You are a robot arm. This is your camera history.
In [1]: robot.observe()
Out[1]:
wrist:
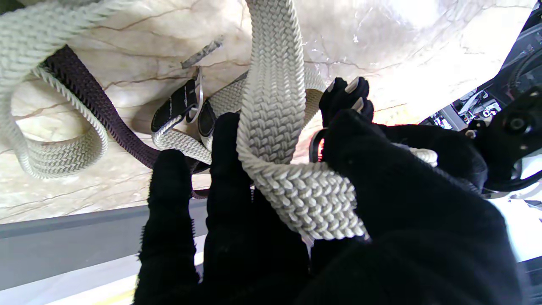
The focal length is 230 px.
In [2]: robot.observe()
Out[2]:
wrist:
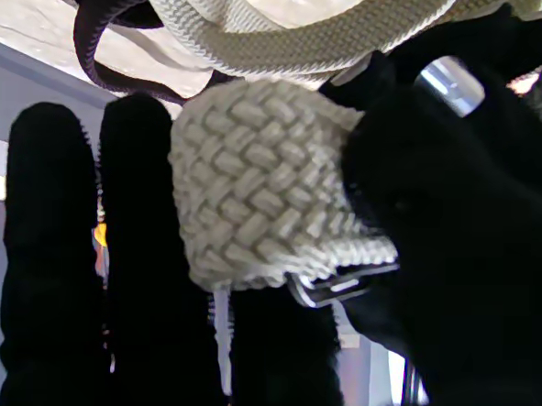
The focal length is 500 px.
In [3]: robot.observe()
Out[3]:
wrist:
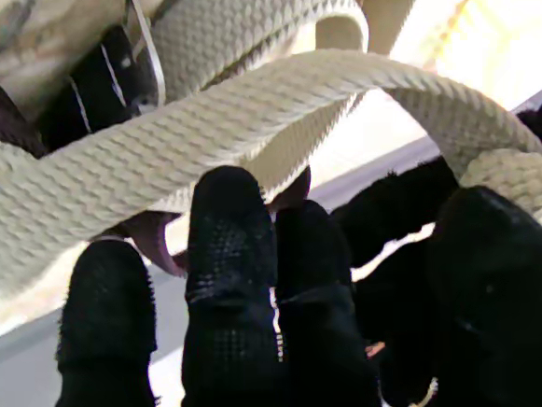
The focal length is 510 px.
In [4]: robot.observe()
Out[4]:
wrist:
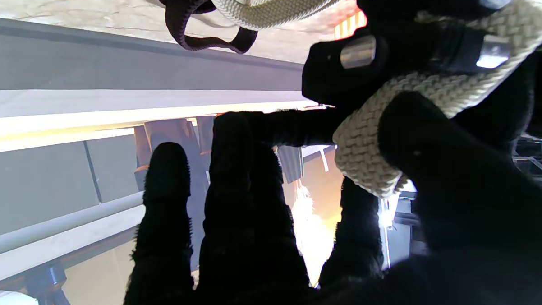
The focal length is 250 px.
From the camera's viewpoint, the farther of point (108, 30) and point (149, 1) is point (108, 30).
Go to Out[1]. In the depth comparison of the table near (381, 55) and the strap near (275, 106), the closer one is the strap.
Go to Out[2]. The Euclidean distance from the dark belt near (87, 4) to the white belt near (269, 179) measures 8.6 in.
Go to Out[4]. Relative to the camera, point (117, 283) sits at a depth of 12.8 in.
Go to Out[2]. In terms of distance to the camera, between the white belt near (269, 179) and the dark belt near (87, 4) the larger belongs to the dark belt.
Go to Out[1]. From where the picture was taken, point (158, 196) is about 4.3 in away.
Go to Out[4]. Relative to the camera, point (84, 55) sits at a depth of 13.3 in.
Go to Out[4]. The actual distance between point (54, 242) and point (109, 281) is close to 3.4 in.
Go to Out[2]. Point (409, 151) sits 3.2 in from the camera.
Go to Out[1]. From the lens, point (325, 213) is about 3.4 in away.
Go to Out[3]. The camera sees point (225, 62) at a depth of 8.1 in.
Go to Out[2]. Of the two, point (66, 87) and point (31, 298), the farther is point (66, 87).
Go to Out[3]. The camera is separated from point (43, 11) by 7.2 in.
